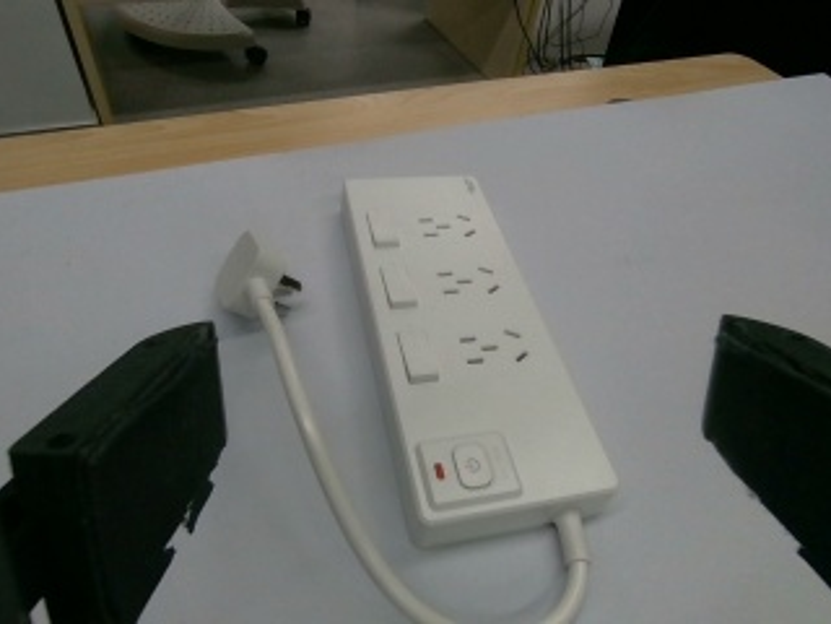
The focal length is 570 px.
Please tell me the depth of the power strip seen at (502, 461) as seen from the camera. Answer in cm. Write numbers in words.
Twenty-three centimetres

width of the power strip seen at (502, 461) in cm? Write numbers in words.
Nine centimetres

